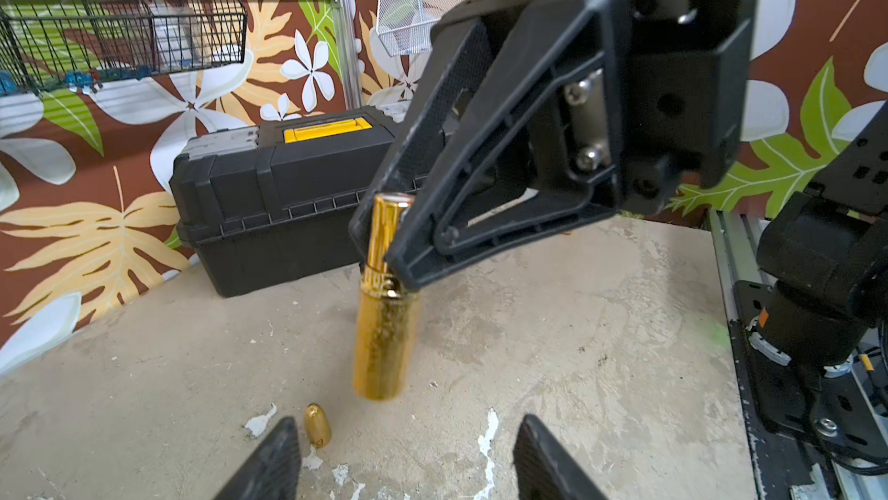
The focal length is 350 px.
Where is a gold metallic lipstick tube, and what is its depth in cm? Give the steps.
Position in the image: (389, 305)
Endpoints: (360, 293), (418, 299)
Size in the image = √((418 − 360)² + (299 − 293)²) = 58 px
Actual size ≈ 1.7 cm
Depth = focal length × actual size ÷ size in the image = 350 × 1.7 ÷ 58 = 10.3 cm
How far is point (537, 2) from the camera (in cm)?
9.7
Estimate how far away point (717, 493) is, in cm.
25.9
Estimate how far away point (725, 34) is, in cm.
8.6
